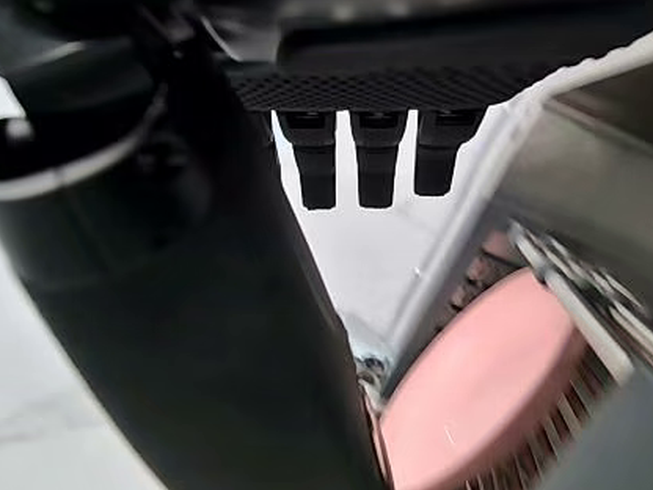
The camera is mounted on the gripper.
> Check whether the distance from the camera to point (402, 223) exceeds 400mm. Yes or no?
yes
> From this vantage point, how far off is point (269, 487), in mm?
72mm
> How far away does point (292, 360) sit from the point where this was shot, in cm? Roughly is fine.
6cm
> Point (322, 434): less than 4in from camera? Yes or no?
yes
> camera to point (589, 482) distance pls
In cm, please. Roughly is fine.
10cm
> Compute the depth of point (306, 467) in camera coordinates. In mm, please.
73mm
